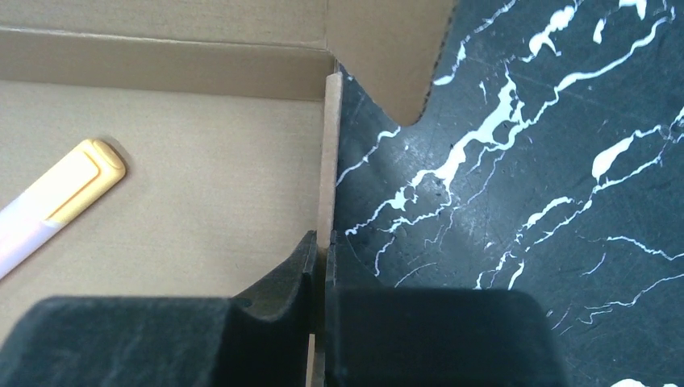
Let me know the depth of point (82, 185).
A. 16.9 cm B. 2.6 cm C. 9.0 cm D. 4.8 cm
A. 16.9 cm
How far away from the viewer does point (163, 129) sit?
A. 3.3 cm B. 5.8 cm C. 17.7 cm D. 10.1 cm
C. 17.7 cm
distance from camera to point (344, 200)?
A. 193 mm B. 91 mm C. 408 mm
A. 193 mm
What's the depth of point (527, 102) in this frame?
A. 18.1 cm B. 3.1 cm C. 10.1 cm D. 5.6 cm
A. 18.1 cm
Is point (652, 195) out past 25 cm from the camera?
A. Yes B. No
B. No
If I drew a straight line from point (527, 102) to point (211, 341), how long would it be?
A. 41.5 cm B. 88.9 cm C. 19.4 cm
C. 19.4 cm
